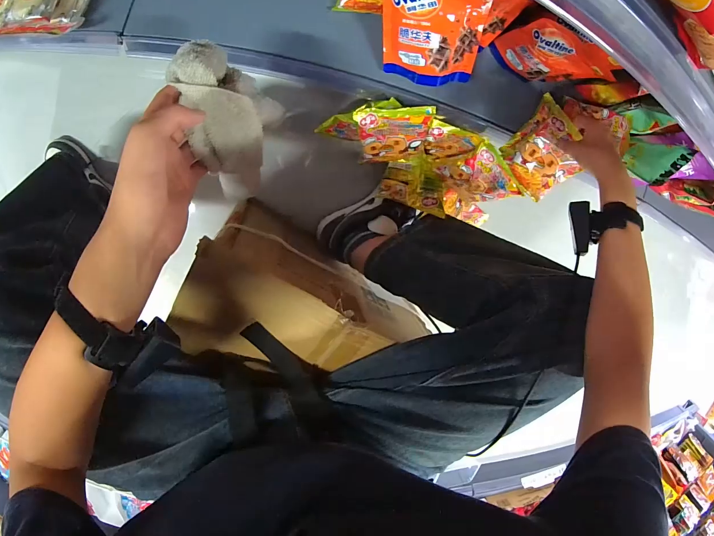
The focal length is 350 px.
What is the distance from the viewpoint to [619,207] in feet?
1.109

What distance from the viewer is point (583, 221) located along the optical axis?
38.7cm

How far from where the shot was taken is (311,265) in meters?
0.576

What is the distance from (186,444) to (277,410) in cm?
11.9

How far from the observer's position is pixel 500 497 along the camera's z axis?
108.0cm

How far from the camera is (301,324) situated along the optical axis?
46.5 cm

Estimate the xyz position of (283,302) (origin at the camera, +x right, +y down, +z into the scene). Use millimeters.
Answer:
(-95, 45, 450)

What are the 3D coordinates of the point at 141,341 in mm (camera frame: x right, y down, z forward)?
(-175, 62, 243)

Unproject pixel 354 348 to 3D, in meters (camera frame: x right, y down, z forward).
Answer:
(-0.004, 0.115, 0.495)

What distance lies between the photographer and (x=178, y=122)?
219 mm

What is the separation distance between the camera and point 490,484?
3.583 ft

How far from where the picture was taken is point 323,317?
47.0cm

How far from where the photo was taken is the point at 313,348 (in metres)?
0.486
